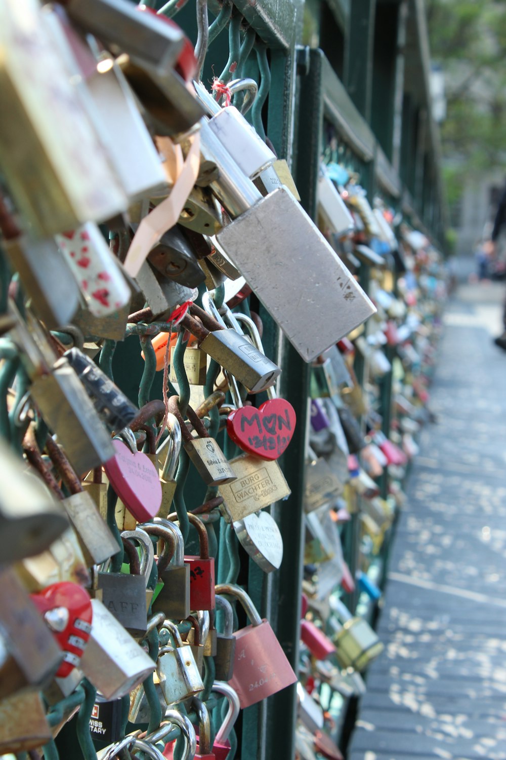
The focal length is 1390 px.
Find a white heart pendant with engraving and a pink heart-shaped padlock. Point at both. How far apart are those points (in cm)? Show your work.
White heart pendant with engraving: pixel (261, 539), depth ≈ 77.4 cm
Pink heart-shaped padlock: pixel (134, 482), depth ≈ 61.3 cm
Difference in the image plane ≈ 7.2 cm
Depth difference = 77.4 − 61.3 = 16.1 cm
Distance = √(difference in the image plane² + depth difference²) = √(7.2² + 16.1²) = 17.6 cm
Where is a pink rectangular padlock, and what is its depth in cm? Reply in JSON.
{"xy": [256, 655], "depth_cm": 78.4}
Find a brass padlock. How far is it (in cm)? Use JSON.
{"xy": [203, 449], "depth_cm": 70.8}
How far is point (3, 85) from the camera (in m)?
0.455
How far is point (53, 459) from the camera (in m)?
0.580
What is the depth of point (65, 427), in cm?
52.9
